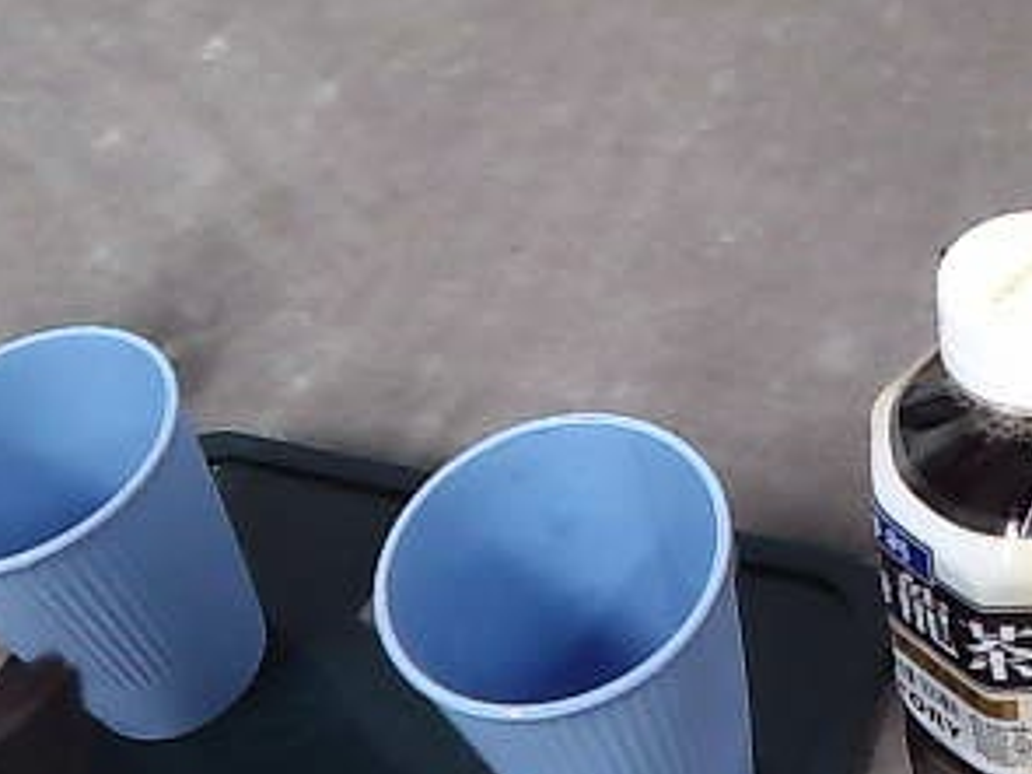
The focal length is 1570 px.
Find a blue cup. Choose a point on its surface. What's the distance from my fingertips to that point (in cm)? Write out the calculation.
Where the fingertips would meet: pixel (635, 699), depth ≈ 12.3 cm
Blue cup: pixel (47, 485), depth ≈ 45.5 cm
Ahead = object depth − fingertip depth = 45.5 − 12.3 = 33.2 cm
Right of the fingertips ≈ -16.7 cm
Down from the fingertips ≈ 1.8 cm
Straight-line distance = √(ahead² + right² + down²) = √(33.2² + (-16.7)² + 1.8²) = 37.2 cm
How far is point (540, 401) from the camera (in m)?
0.533
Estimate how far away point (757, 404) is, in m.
0.512
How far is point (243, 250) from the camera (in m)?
0.621
